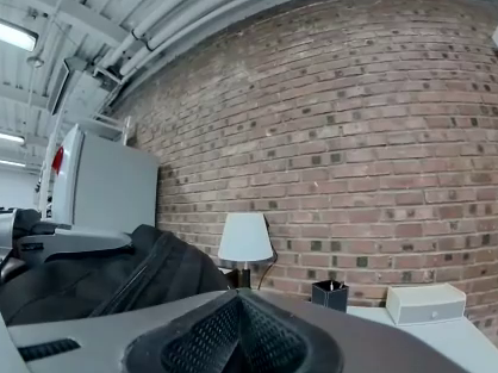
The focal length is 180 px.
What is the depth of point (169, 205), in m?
1.154
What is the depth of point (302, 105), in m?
0.760
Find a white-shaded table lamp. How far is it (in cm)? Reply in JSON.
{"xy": [246, 242], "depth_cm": 63.4}
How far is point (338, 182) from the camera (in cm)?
66.3
